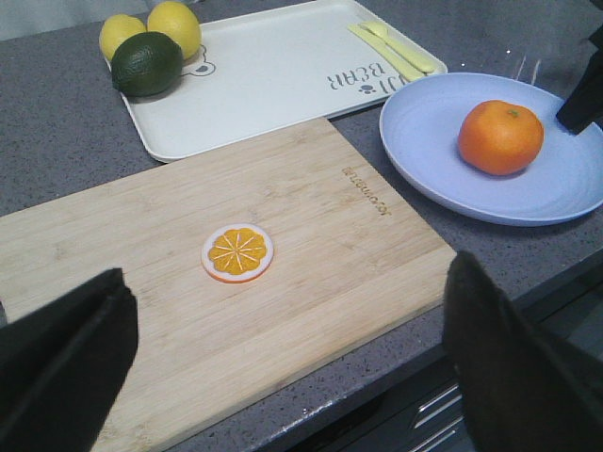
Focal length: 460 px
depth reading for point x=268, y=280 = 354 mm
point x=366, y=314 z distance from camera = 337 mm
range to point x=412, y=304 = 343 mm
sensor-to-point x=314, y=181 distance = 431 mm
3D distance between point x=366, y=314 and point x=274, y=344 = 70 mm
